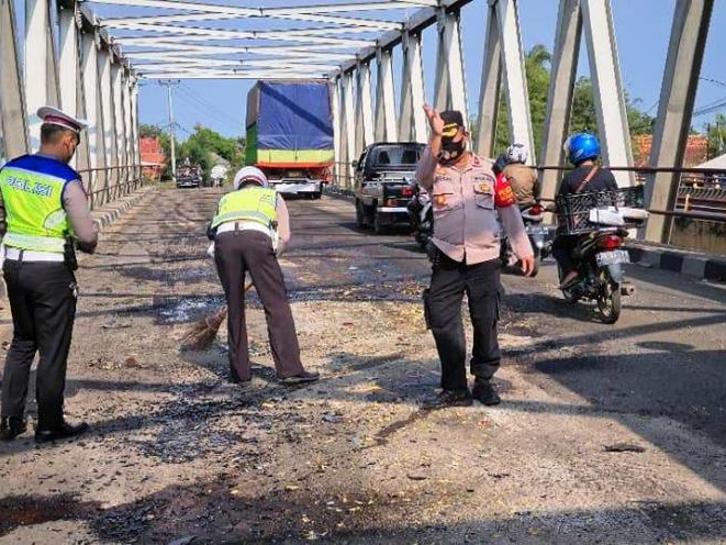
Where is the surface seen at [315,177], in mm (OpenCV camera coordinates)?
(-1814, -3644, 32656)

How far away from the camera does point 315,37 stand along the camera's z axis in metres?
30.4

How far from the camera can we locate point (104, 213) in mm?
21195

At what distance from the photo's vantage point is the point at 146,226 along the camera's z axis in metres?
19.7

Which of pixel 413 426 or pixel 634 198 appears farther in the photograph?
pixel 634 198

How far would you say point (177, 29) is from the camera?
2735cm

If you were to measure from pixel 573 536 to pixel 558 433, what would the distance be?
122 centimetres

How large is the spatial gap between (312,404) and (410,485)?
1.38 metres

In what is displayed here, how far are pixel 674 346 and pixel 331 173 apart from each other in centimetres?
2960

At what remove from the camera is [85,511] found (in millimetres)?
3496

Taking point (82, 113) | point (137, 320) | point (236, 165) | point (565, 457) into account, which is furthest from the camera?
point (236, 165)

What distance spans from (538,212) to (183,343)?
14.6 feet

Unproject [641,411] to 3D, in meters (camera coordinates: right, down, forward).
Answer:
(1.54, 0.77, 4.74)

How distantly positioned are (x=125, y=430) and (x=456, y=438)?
1.78 metres

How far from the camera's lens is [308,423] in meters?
4.63

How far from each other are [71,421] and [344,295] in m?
4.50

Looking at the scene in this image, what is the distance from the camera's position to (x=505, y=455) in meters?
4.06

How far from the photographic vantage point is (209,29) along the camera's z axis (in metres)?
28.5

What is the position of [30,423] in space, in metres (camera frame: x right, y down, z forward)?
(-1.86, 0.85, 4.73)

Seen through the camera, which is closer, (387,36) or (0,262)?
(0,262)

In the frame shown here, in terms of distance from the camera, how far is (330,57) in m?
35.7

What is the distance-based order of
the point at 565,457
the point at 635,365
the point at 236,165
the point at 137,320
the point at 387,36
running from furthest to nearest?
the point at 236,165, the point at 387,36, the point at 137,320, the point at 635,365, the point at 565,457

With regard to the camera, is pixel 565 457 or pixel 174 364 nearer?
pixel 565 457
